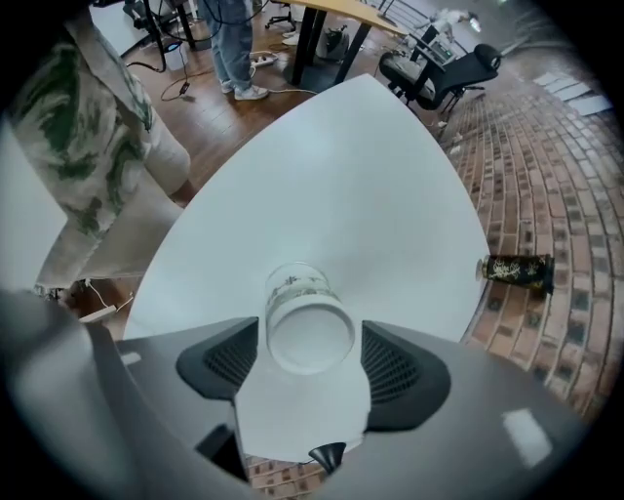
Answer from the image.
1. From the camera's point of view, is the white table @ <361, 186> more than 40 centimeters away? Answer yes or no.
no
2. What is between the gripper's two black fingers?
A round container with a white top
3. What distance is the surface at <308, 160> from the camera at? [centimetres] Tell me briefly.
16.2 centimeters from the camera.
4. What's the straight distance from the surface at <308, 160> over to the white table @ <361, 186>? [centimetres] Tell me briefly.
Straight line: 7.4 centimeters.
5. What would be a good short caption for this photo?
Robot gripper working over a white table
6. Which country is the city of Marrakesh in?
Marrakesh is in Morocco.
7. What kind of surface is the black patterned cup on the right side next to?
A white tabletop
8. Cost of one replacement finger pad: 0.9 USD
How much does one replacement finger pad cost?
One replacement finger pad costs 0.9 USD.
